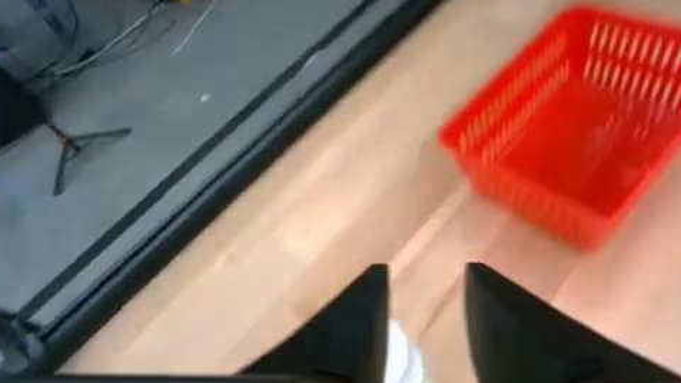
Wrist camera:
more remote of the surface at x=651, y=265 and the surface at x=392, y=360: The surface at x=651, y=265
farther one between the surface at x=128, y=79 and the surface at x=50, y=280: The surface at x=128, y=79
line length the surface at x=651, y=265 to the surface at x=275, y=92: 1.61 metres
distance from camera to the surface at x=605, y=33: 0.30 metres
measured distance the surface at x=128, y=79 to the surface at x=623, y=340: 2.27 metres
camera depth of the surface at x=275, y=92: 1.75 metres
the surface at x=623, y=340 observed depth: 0.22 metres
